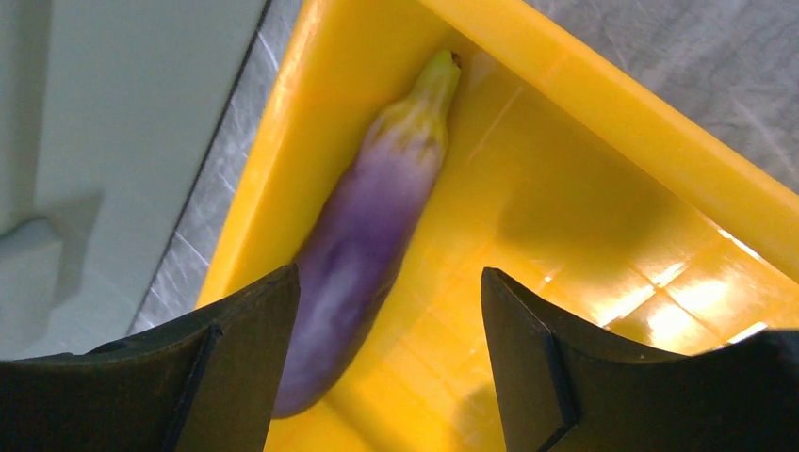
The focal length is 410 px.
Input: How far is the fingertip position from the eggplant at x=348, y=259? Roughly is fine.
Output: around 2 cm
